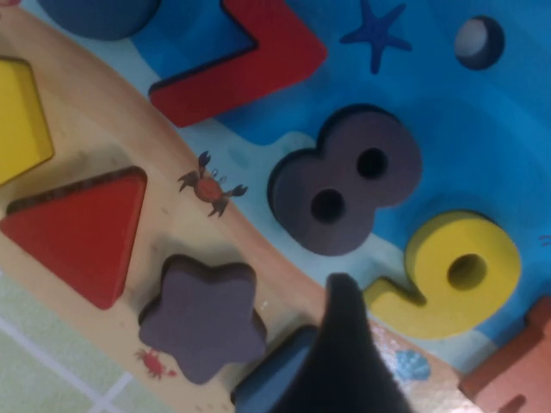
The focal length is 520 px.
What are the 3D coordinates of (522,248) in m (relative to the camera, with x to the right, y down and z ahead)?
(0.069, 0.010, 0.143)

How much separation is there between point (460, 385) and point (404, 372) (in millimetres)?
91

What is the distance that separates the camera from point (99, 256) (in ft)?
0.443

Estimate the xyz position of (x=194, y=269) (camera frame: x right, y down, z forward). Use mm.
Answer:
(-20, 15, 138)

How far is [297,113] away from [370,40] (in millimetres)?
25

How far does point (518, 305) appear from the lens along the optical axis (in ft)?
0.482

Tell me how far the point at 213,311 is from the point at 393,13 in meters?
0.088

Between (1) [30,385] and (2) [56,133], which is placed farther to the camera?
(1) [30,385]

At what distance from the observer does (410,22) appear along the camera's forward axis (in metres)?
0.128

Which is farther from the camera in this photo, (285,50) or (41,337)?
(41,337)

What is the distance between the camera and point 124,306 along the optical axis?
0.476 ft

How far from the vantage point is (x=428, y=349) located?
0.491ft

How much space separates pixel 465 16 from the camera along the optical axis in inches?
5.06

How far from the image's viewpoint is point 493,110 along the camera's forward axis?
0.134 m

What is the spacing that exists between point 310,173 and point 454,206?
0.041 meters

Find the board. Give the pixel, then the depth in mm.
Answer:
(430, 103), 133 mm

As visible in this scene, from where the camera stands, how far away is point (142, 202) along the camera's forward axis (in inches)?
5.39
